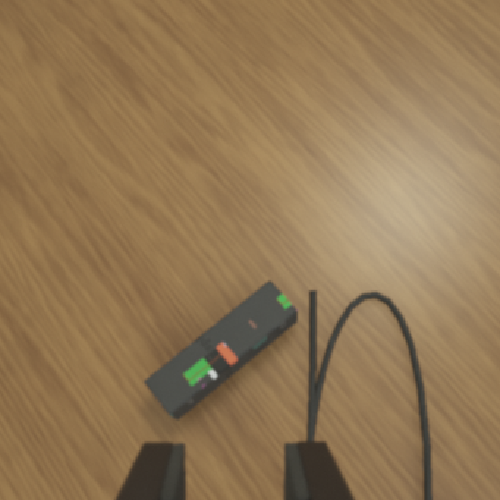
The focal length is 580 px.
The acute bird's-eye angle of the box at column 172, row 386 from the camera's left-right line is 39°.
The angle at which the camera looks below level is 67°.
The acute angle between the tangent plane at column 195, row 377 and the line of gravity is 90°.
